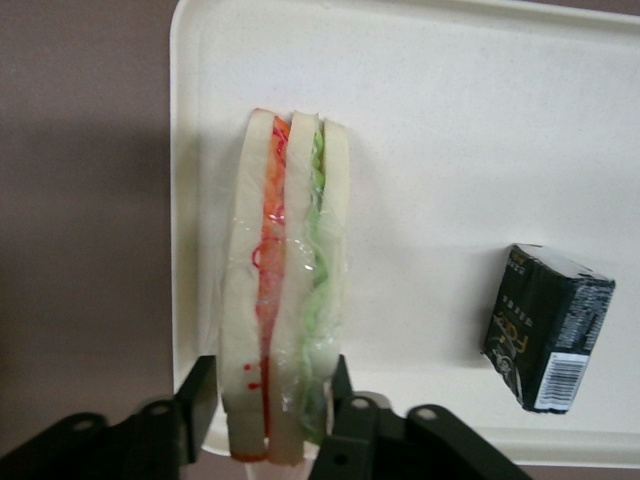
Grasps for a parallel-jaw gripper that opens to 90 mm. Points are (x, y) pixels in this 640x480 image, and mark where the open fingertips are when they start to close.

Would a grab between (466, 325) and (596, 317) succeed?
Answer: Yes

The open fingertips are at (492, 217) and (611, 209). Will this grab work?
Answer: No

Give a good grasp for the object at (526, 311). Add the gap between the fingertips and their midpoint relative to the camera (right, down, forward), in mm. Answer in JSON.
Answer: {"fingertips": [[487, 276], [601, 269]], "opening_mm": 61, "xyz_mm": [114, 14, 199]}

